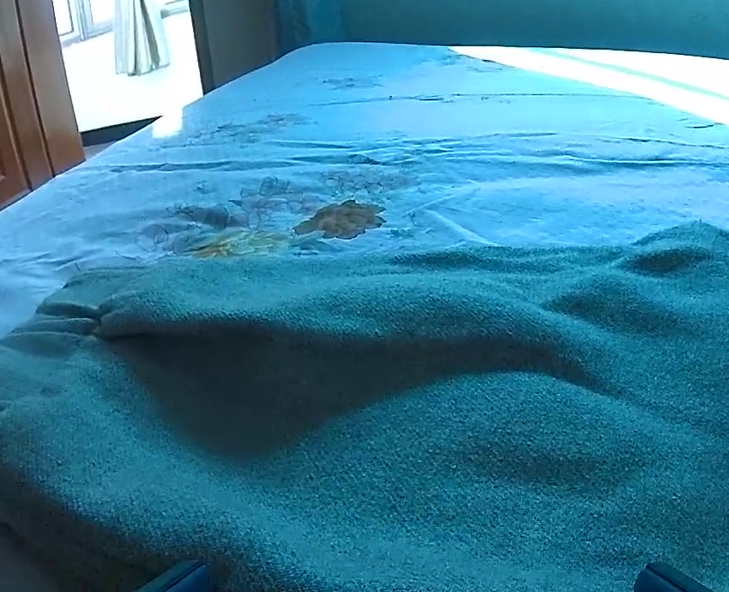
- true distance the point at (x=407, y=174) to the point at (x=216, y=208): 15.2 cm
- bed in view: YES
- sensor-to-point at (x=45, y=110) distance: 216.8 cm
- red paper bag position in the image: No red paper bag in this image
